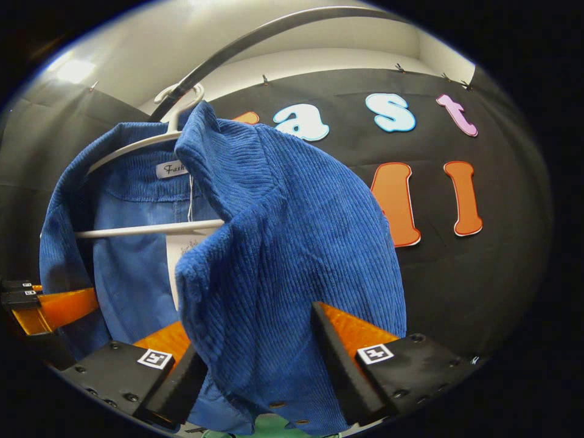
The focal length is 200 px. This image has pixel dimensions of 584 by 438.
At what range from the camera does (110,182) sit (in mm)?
147

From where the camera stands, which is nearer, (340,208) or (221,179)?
(221,179)

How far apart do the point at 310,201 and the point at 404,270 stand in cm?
63.5

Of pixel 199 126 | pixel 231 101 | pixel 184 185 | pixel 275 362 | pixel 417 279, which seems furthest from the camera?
pixel 231 101

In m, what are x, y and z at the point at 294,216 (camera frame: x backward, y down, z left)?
(-0.164, -0.003, -0.002)

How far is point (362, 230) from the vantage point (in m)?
0.167

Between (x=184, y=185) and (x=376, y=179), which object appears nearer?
(x=184, y=185)

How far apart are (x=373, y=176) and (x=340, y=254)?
0.601 metres

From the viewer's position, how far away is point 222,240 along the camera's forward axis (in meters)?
0.100

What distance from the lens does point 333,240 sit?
165 mm

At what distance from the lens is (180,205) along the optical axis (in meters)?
0.169

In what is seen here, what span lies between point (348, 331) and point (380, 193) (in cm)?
64.3

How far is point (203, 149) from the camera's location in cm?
10.6

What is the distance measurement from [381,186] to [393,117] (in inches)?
15.71

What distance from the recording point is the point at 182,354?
6.6 cm

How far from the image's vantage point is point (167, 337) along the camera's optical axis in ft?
0.260

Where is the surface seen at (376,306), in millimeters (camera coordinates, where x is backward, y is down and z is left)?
(-149, 87, -80)

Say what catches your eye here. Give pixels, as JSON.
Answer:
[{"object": "bright light", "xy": [74, 70]}, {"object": "rail", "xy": [260, 36]}]
